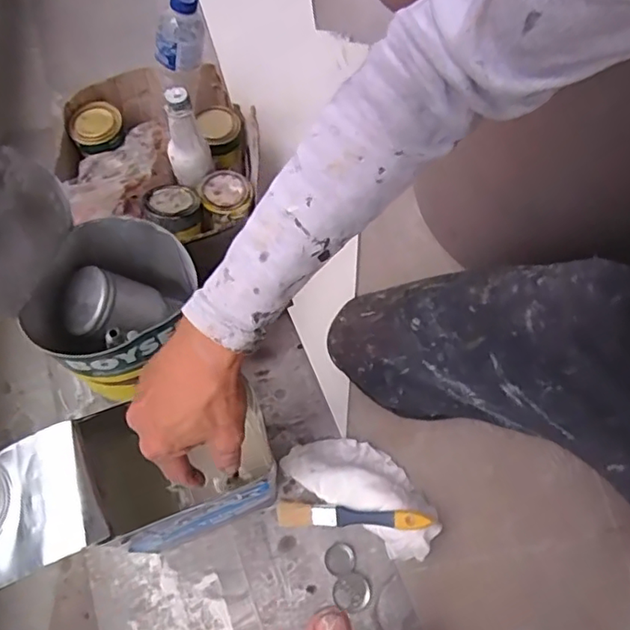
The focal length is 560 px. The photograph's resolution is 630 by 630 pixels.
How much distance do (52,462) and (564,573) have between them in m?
0.574

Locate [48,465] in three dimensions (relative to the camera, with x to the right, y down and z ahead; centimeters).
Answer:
(-21.1, 11.8, 44.3)

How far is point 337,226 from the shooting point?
361mm

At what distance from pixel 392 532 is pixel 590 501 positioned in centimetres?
25.6

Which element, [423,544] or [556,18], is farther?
[423,544]

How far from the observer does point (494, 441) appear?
68.0cm

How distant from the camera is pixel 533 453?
0.683 metres

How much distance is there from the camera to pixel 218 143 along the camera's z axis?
78.5 cm

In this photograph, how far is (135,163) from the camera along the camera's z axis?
73.2 cm

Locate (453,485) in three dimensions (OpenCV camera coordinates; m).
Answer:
(0.167, 0.205, 0.674)

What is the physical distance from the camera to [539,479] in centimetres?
68.0

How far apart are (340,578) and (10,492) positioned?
1.202 ft

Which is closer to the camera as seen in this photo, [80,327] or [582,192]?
[80,327]

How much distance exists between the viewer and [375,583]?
636mm

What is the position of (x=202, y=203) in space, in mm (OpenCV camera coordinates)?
(-145, -144, 721)

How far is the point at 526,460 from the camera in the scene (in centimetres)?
68.1

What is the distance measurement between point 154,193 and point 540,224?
1.636ft

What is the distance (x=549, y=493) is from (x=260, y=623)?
37.2cm

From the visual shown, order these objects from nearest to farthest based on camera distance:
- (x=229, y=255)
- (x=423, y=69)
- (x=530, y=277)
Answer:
(x=423, y=69), (x=229, y=255), (x=530, y=277)

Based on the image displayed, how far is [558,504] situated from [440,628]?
0.203 meters

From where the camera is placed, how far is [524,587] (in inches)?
25.57

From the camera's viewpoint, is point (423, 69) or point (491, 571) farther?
point (491, 571)

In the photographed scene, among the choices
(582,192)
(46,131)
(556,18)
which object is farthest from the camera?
(46,131)
